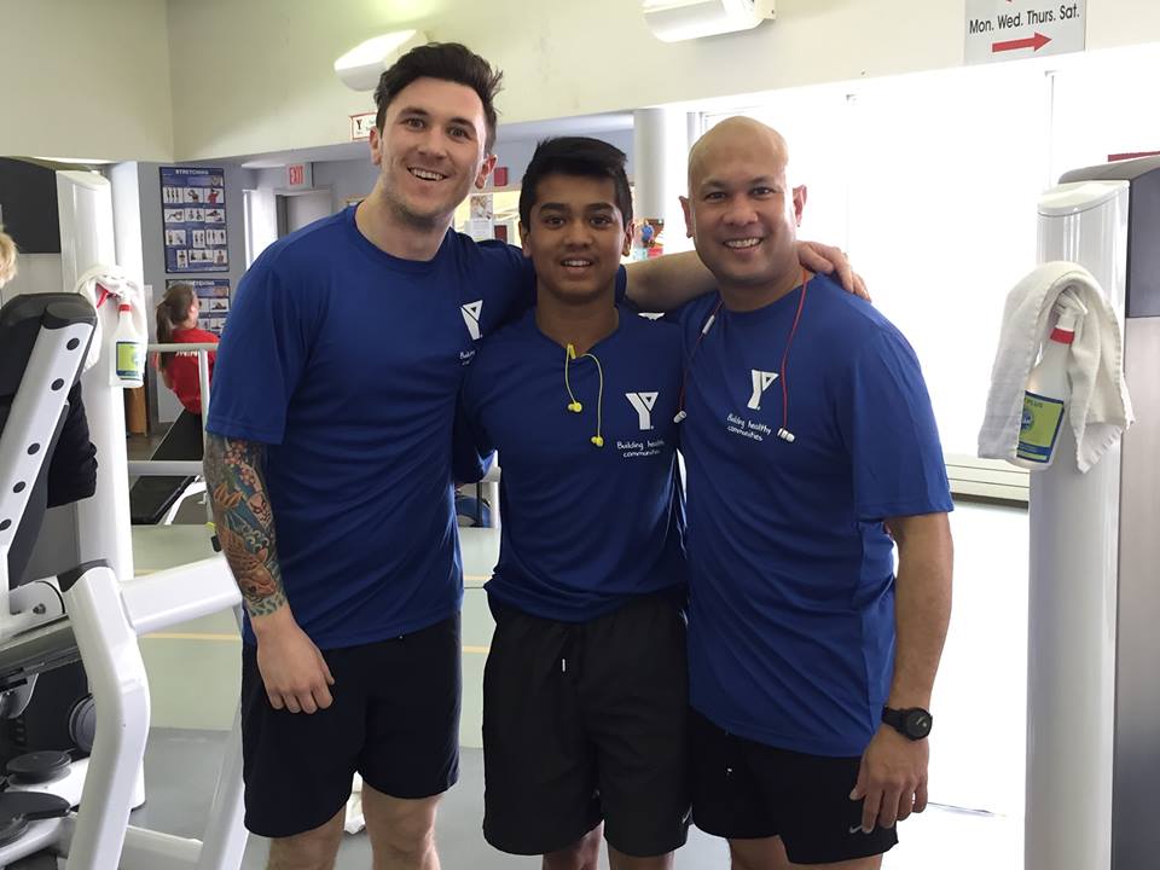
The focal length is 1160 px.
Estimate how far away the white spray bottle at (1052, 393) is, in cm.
195.9
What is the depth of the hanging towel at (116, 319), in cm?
325.4
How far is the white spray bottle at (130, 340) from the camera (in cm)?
323.0
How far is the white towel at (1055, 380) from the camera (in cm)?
194.2
